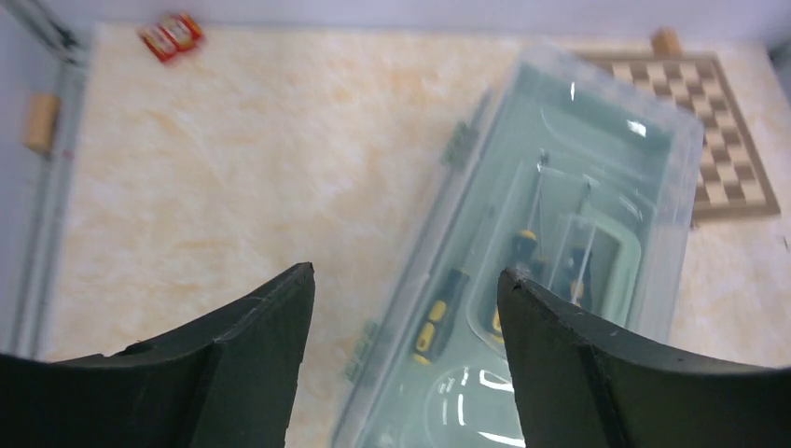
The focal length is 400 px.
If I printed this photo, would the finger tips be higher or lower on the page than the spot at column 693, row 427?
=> higher
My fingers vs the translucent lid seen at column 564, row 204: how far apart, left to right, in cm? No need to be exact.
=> 16 centimetres right
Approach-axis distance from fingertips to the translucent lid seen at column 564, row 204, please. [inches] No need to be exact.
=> 7 inches
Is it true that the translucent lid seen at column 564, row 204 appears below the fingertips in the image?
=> no
